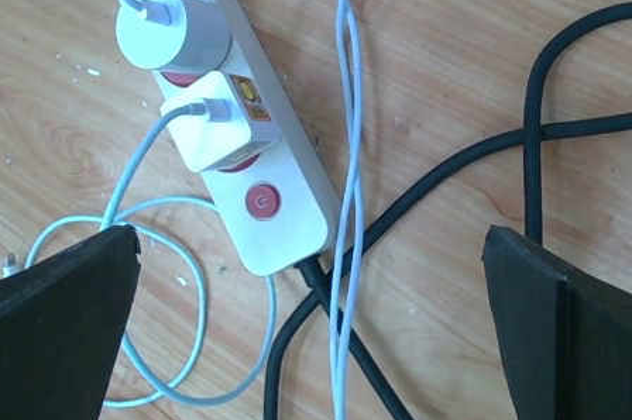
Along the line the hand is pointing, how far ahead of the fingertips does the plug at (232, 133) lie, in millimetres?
80 mm.
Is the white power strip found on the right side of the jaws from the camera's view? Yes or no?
No.
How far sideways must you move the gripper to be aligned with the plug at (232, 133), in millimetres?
34 mm left.
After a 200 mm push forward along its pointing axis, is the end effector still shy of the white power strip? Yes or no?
No.
